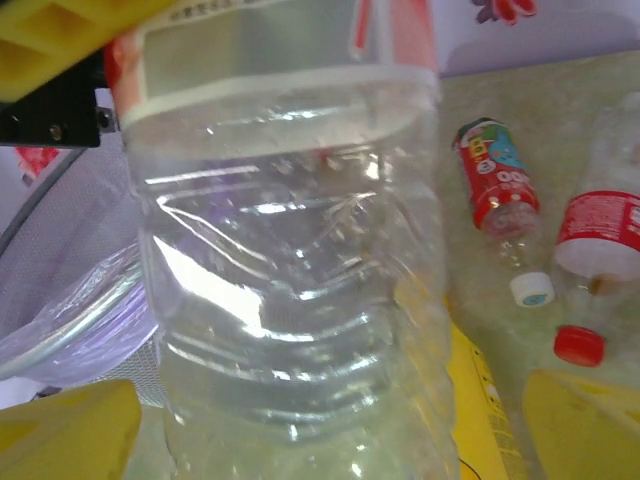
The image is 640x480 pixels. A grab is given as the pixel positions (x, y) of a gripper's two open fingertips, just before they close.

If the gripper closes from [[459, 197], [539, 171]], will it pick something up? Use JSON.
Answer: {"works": true}

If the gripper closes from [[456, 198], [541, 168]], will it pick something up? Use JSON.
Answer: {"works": true}

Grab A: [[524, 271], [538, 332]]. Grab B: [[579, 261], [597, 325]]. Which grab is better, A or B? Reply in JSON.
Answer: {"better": "A", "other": "misses"}

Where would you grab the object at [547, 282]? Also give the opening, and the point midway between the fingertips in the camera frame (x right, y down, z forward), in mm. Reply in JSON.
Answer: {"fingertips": [[518, 273], [559, 326]], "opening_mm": 58, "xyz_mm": [184, 49, 331]}

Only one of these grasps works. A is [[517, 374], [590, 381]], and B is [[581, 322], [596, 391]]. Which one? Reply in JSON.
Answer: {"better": "B", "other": "finger_hits_object"}

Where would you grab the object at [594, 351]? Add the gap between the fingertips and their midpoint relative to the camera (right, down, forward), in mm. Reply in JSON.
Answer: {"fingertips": [[530, 349], [636, 356]], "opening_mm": 67, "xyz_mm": [195, 85, 292]}

